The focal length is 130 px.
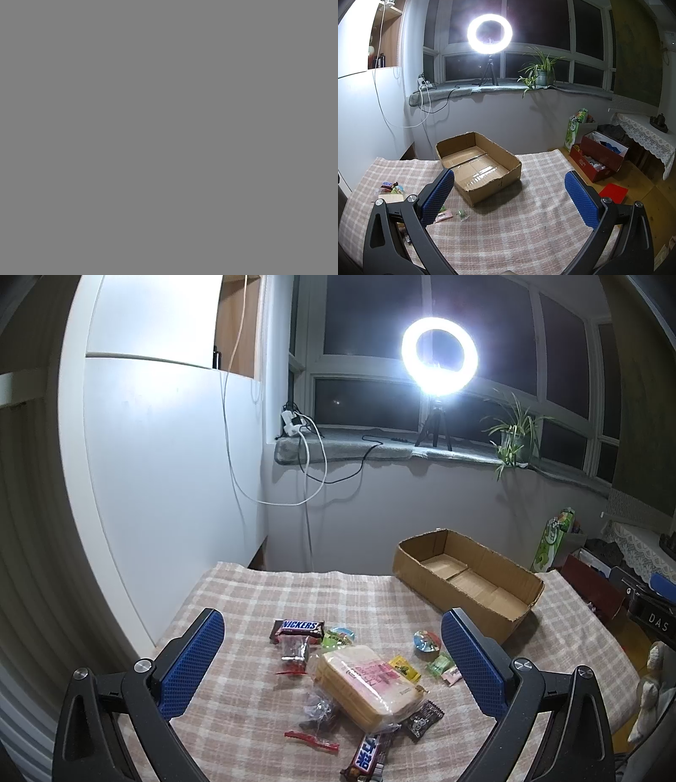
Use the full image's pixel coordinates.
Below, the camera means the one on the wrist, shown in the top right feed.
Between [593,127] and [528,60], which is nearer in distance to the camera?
[593,127]

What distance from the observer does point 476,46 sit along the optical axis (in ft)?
2.071

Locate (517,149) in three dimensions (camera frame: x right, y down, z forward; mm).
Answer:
(70, 79, 899)

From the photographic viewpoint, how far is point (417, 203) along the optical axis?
6.1 cm

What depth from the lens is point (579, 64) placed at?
137.3cm

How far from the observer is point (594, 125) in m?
0.786

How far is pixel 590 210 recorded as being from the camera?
2.48 inches

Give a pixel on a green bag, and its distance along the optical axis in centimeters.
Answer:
(575, 129), 80.2 centimeters

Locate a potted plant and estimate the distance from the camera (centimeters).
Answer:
[540, 70], 66.5 centimeters

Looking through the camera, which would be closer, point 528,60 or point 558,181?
point 558,181

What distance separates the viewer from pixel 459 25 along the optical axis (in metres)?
1.008

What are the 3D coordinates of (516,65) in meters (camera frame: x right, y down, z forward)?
(0.105, -0.788, 1.328)

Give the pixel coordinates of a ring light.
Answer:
(489, 33)

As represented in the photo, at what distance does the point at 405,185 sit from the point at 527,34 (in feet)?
5.371

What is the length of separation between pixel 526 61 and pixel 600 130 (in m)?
1.055

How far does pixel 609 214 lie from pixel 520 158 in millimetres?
401

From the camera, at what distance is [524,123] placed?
32.49 inches

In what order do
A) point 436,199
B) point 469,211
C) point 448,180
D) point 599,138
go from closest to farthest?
1. point 436,199
2. point 448,180
3. point 469,211
4. point 599,138

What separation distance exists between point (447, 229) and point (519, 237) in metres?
0.148

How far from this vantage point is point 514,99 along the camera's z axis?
0.748 m
